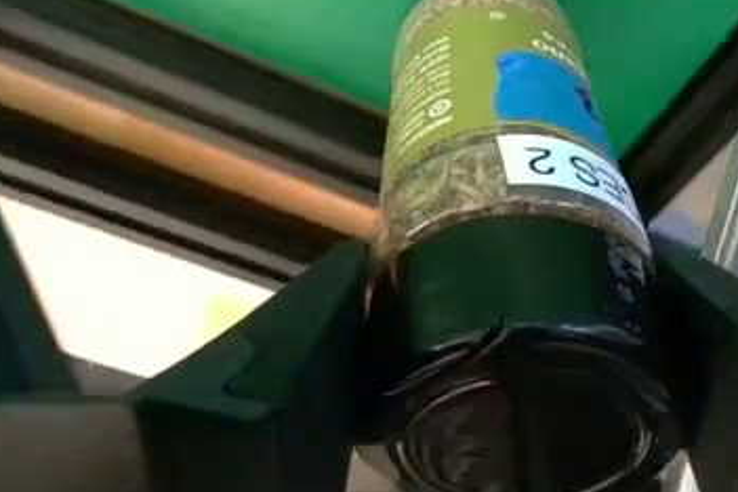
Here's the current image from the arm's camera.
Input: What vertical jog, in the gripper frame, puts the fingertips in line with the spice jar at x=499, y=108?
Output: Up: 2.6 cm
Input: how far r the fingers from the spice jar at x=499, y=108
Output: About 2.7 cm
